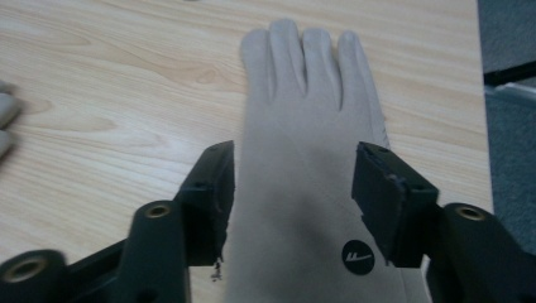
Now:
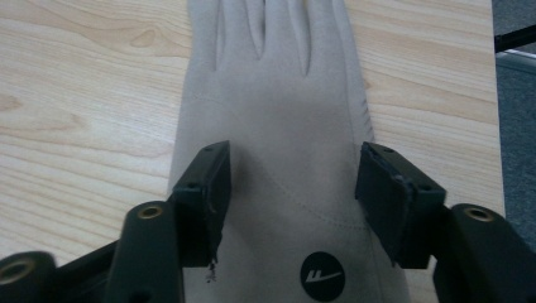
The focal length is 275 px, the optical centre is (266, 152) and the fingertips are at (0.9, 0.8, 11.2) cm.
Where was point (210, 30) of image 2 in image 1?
[262, 73]
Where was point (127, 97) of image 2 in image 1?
[196, 123]
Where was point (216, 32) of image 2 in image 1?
[267, 74]
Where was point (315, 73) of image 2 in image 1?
[347, 109]
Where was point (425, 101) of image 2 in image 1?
[430, 132]
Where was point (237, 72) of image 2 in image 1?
[287, 106]
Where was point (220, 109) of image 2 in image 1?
[276, 133]
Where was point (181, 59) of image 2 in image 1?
[237, 94]
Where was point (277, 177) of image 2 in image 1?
[321, 184]
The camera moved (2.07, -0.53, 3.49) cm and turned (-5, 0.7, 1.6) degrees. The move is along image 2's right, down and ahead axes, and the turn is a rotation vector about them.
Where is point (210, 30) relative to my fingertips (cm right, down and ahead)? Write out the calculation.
Match in image 1: (262, 73)
Lens distortion: small
Corrected for the turn = (262, 73) rotated by (5, -0.7, -1.6) degrees = (256, 46)
Shift in x = 256 - 210 = 46 px
Pixels from centre = 256 - 266 = -10 px
Depth = (focal length × move right - pixels from centre × move ahead) / shift = (275 × 2.07 - (-10) × 3.49) / 46 = (569.25 - (-34.9)) / 46 = 604.15 / 46 = 13.1 cm
Right of the camera = (x - centre x) × depth / focal length = (210 - 266) × 13.1 / 275 = -2.7 cm
Down from the camera = (y - centre y) × depth / focal length = (30 - 152) × 13.1 / 275 = -5.8 cm
From the fingertips = (right, down, depth) - fingertips = (-2.7, -5.8, 13.1) - (0.9, 0.8, 11.2) = (-3.6, -6.6, 1.9) cm
Between the fingers? no
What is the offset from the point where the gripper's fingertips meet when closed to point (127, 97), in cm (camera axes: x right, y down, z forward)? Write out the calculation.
Match in image 1: (196, 123)
Lens distortion: small
Corrected for the turn = (196, 123) rotated by (5, -0.7, -1.6) degrees = (190, 100)
Shift in x = 190 - 127 = 63 px
Pixels from centre = 190 - 266 = -76 px
Depth = (focal length × move right - pixels from centre × move ahead) / shift = (275 × 2.07 - (-76) × 3.49) / 63 = (569.25 - (-265.24)) / 63 = 834.49 / 63 = 13.2 cm
Right of the camera = (x - centre x) × depth / focal length = (127 - 266) × 13.2 / 275 = -6.7 cm
Down from the camera = (y - centre y) × depth / focal length = (97 - 152) × 13.2 / 275 = -2.6 cm
From the fingertips = (right, down, depth) - fingertips = (-6.7, -2.6, 13.2) - (0.9, 0.8, 11.2) = (-7.6, -3.4, 2.0) cm
Between the fingers? no
